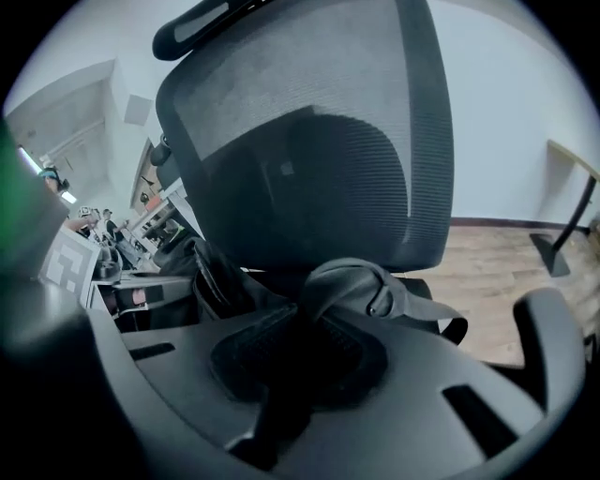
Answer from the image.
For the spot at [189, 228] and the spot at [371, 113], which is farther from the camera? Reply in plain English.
That would be the spot at [189, 228].
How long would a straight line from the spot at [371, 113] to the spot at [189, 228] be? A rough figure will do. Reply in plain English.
Straight line: 865 mm.
